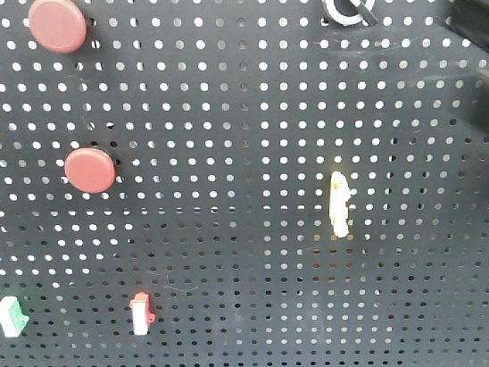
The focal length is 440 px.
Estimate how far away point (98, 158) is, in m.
0.352
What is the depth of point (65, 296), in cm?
43.8
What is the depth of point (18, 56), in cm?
33.7
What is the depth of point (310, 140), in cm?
37.3
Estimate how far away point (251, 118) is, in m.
0.363
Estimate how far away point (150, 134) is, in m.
0.366
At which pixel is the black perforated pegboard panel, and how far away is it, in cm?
(210, 209), 40.0 cm
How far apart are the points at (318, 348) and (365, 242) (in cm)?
13.7
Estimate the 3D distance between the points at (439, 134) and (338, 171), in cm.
9.1
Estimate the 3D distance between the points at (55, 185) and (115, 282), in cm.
11.0
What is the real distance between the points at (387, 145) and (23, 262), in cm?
35.6
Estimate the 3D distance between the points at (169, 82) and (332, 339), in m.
0.304
